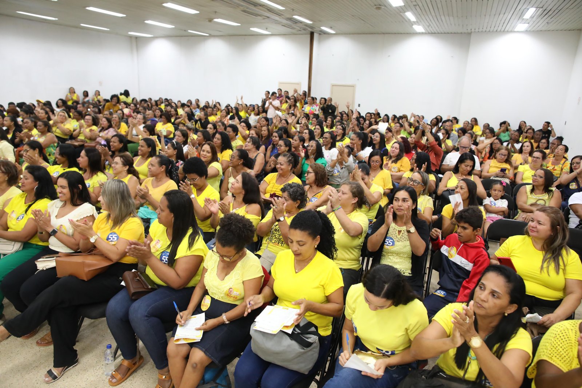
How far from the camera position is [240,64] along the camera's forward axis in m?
15.9

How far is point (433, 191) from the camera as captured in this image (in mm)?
4641

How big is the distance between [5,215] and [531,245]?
14.5 ft

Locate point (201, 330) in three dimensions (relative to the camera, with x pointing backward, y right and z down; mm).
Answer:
(-2156, -560, 850)

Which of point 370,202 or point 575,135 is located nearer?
point 370,202

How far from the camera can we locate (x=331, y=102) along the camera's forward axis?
1258cm

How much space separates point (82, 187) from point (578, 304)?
12.8ft

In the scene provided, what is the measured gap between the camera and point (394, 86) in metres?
13.0

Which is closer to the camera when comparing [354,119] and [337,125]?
[337,125]

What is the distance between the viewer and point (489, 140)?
24.8 ft

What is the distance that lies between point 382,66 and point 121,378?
13.2 metres

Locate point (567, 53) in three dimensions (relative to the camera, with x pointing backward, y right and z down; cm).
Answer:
(-1015, 813, -413)

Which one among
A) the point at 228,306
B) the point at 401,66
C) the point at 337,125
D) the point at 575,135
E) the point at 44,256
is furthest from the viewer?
the point at 401,66

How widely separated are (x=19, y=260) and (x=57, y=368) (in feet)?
3.54

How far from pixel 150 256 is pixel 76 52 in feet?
58.6

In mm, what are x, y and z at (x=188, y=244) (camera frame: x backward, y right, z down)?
(-2455, -728, 360)

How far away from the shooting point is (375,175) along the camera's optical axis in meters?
4.54

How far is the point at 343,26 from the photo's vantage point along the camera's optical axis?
11.8 m

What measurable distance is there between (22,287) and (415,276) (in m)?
3.05

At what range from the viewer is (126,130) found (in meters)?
8.19

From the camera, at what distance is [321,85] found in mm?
14516

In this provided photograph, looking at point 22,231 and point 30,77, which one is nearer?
point 22,231

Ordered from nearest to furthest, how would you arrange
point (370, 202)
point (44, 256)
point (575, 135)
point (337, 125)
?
point (44, 256) < point (370, 202) < point (337, 125) < point (575, 135)
